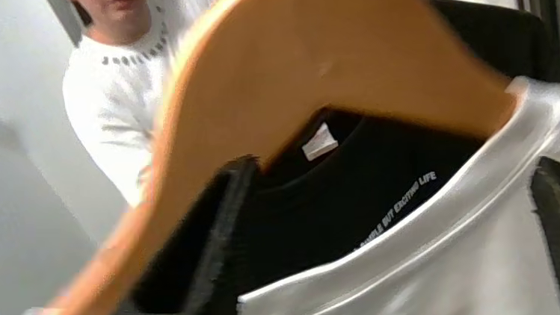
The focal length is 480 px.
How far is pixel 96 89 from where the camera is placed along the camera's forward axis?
1231 mm

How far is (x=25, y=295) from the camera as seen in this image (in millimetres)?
1670

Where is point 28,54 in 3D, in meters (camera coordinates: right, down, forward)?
(-0.791, -0.324, 1.688)

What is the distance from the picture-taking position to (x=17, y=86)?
5.713ft

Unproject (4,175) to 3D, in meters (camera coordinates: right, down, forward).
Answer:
(-0.908, 0.063, 1.755)

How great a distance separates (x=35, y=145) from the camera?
1830mm

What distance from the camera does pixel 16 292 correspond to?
1643 millimetres

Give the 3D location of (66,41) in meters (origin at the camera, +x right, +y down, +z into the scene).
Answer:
(-0.661, -0.361, 1.646)

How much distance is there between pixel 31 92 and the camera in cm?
174.1

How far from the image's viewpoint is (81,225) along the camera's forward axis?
1.947 m

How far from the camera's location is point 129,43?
1275 millimetres

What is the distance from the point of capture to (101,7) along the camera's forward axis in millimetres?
1183
